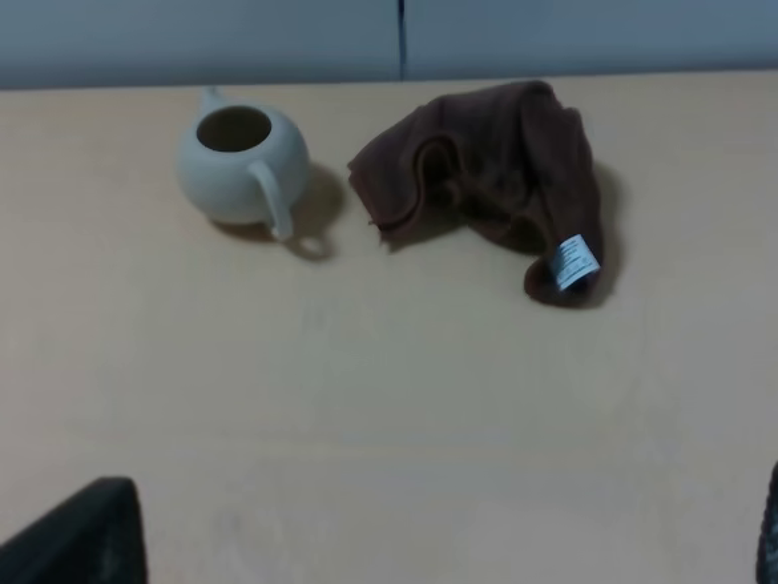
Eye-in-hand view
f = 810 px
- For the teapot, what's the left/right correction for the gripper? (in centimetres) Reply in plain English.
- That's 10.7 centimeters left.
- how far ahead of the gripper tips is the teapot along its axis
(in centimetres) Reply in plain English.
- Still 41.1 centimeters.
